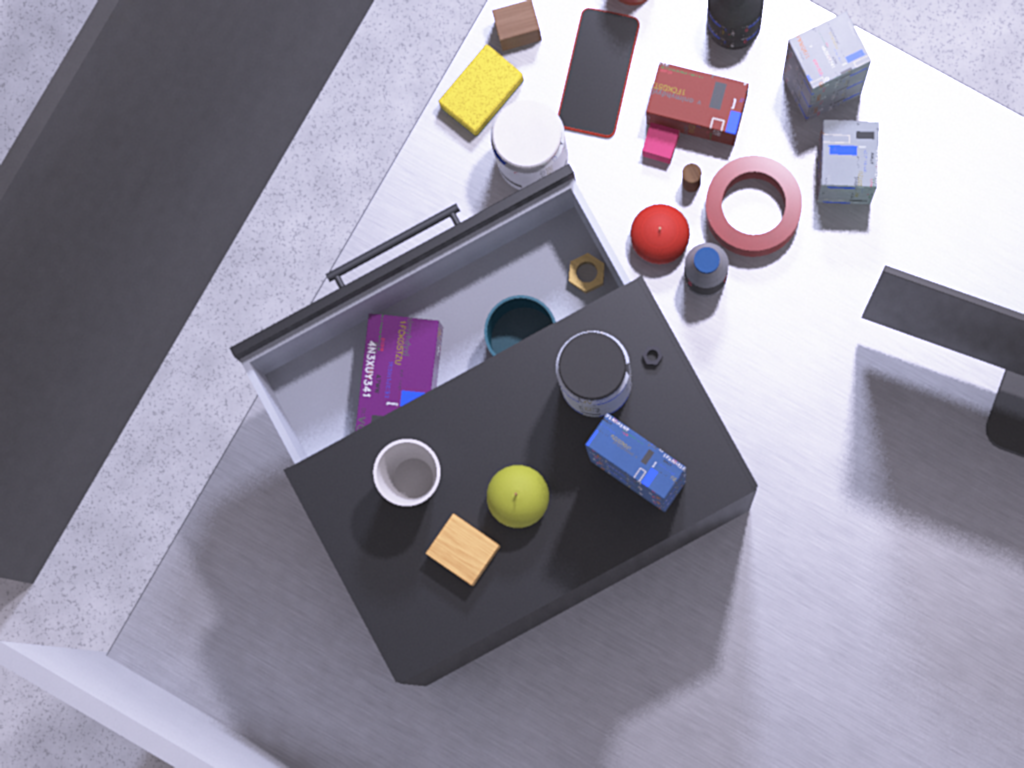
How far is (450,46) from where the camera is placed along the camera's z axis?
4.199 metres

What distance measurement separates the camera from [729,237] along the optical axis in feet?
11.205

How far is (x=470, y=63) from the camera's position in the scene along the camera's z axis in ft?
11.387

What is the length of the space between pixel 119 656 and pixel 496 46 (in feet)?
2.840

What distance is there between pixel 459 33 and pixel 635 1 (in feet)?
2.472

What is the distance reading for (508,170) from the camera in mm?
3374

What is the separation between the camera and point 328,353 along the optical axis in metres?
3.305

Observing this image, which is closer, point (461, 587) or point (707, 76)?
point (461, 587)

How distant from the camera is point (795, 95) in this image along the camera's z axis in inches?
135.97

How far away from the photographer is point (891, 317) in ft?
10.772

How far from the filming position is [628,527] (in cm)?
310.6

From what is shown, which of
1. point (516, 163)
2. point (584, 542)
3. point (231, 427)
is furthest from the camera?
point (231, 427)

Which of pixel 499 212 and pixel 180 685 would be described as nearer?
pixel 499 212

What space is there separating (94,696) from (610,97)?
1.017 metres

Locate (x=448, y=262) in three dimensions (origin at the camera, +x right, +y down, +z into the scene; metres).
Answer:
(-0.071, -0.136, 3.234)

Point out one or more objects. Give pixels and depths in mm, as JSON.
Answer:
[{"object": "block", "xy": [463, 549], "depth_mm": 3087}, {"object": "jar", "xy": [528, 142], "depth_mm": 3340}]

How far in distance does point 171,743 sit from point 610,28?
1.081 m

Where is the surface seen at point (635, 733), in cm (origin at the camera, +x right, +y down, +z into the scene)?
(14.6, 41.3, 340.4)
